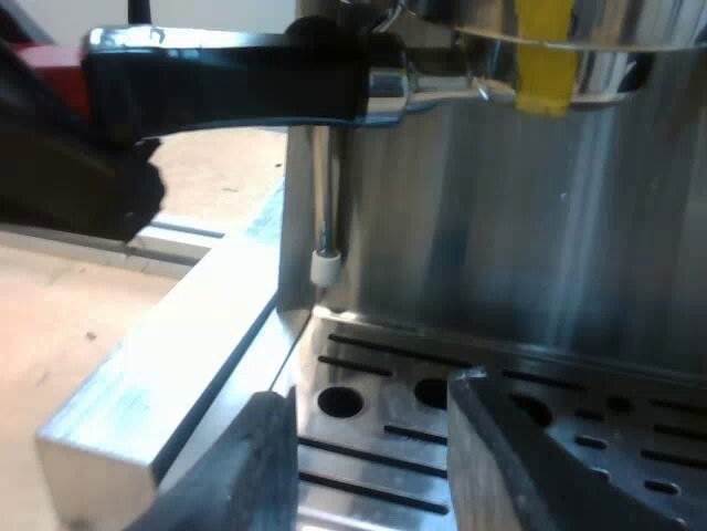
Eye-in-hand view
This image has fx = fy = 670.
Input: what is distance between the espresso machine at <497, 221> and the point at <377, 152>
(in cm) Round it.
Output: 6 cm
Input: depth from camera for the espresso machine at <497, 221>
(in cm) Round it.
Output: 28 cm
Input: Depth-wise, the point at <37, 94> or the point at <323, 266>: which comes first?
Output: the point at <37, 94>
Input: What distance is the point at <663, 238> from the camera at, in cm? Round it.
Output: 27 cm
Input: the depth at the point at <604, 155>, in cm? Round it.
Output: 26 cm
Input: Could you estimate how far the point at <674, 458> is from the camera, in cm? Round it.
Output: 26 cm
